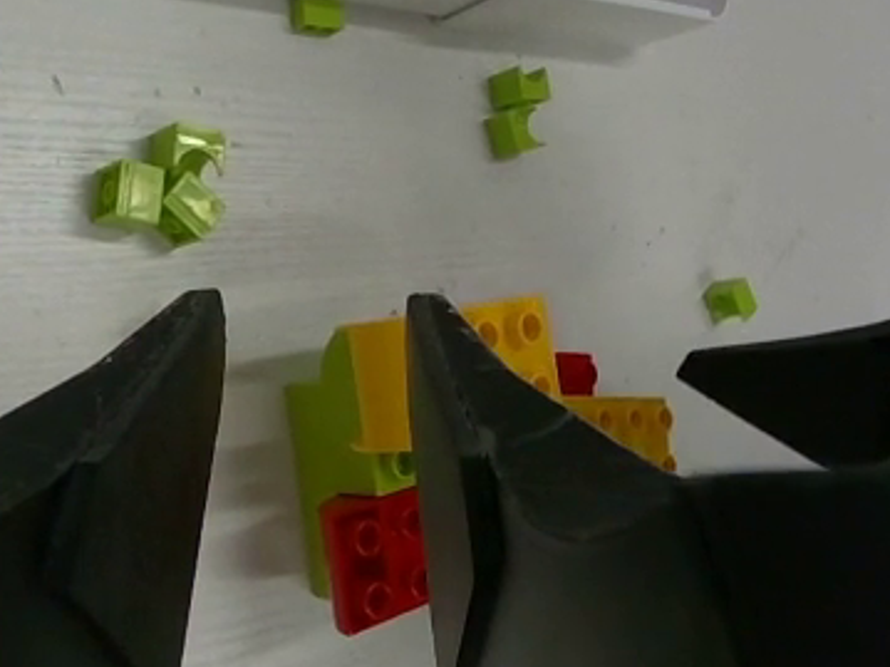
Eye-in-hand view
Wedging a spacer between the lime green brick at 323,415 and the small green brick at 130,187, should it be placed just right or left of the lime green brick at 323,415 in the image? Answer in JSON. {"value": "left"}
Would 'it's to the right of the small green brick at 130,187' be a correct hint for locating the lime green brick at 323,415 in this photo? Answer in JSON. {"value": "yes"}
